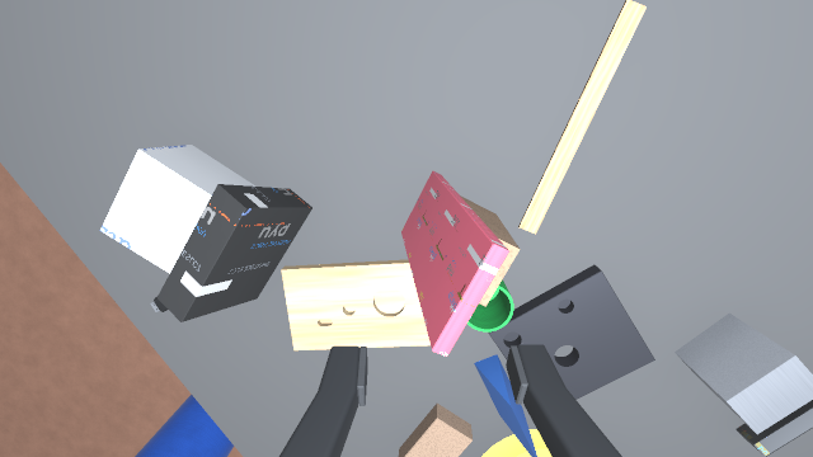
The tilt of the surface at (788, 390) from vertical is 90°.
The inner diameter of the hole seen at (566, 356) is 20mm.
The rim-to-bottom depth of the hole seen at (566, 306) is 9mm.
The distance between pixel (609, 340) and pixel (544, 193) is 132mm.
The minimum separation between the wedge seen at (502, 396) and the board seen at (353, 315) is 38mm.
